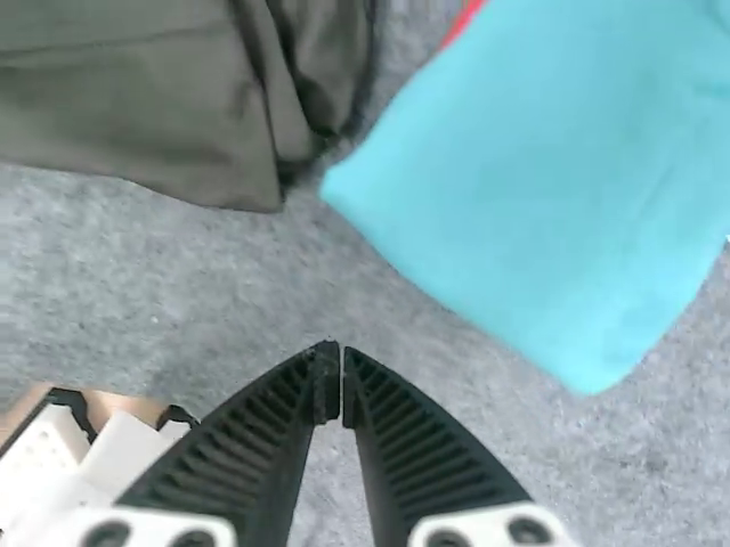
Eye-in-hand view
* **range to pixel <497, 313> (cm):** 20.1
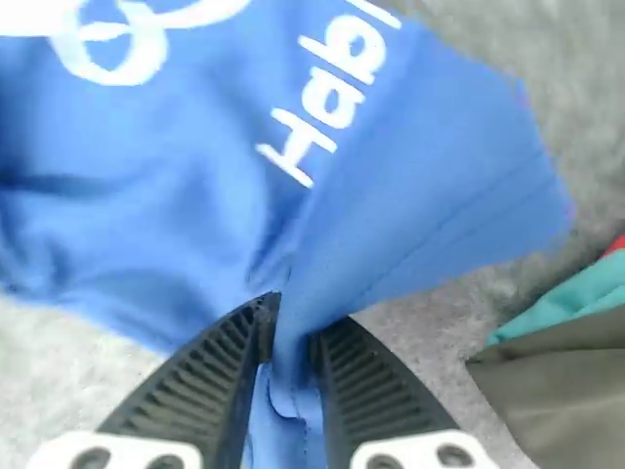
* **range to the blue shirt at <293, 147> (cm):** 14.8
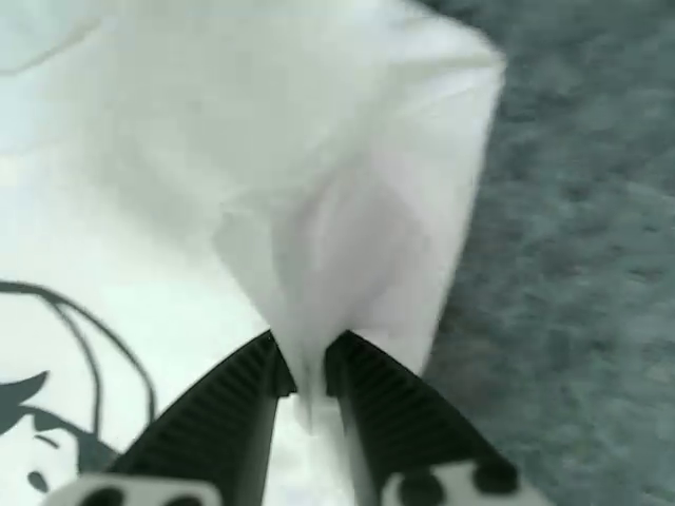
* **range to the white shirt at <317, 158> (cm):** 13.1
